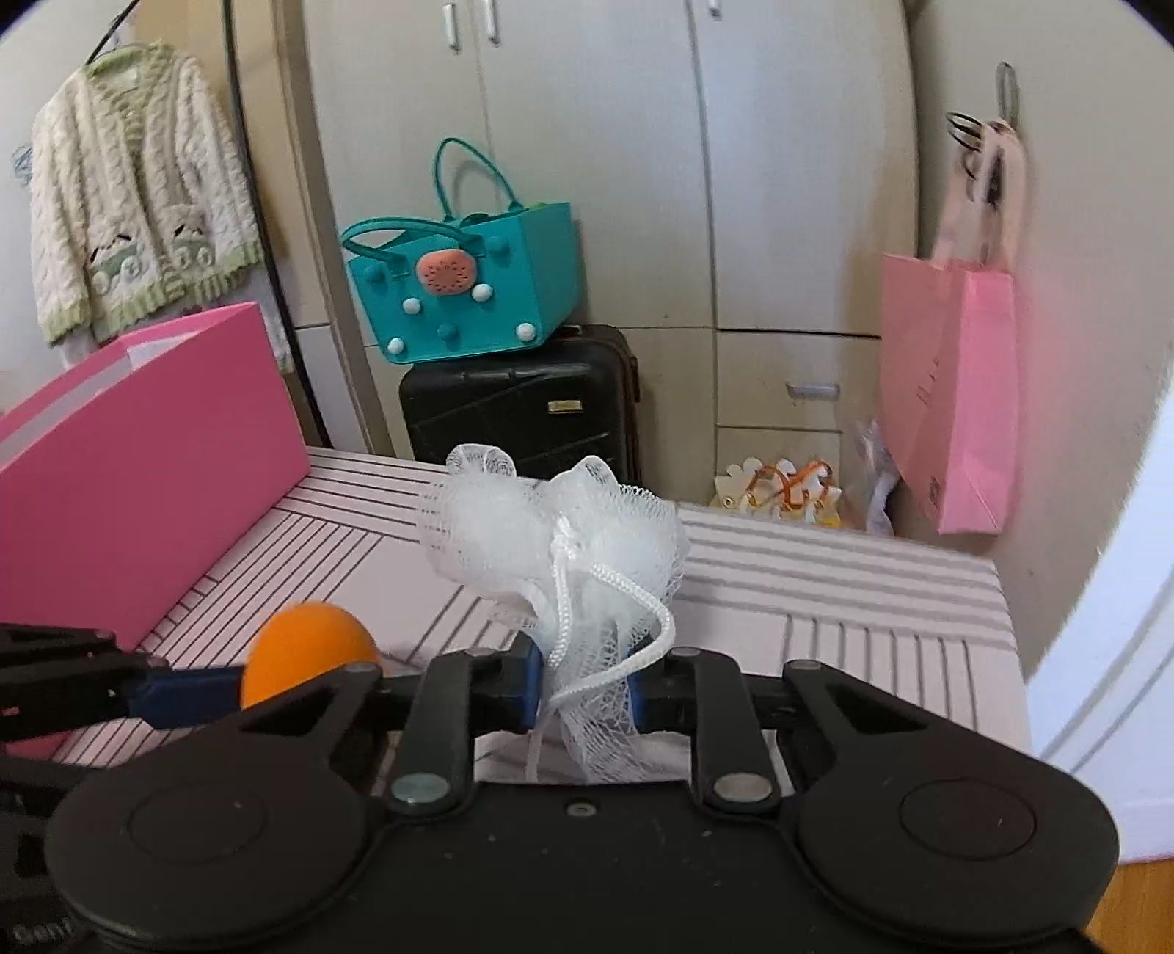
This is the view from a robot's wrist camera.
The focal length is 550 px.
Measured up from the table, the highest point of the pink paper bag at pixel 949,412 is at 15.6 centimeters.
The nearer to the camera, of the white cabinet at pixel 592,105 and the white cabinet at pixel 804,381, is the white cabinet at pixel 592,105.
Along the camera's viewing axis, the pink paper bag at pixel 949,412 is 42.9 centimeters out.
